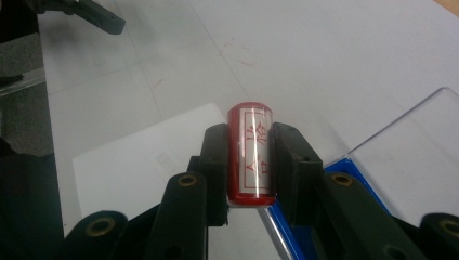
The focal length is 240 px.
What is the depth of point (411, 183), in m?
0.204
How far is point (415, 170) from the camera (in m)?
0.209
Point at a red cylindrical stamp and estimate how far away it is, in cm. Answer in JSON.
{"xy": [250, 174], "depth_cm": 8.7}
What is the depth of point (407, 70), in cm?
26.5
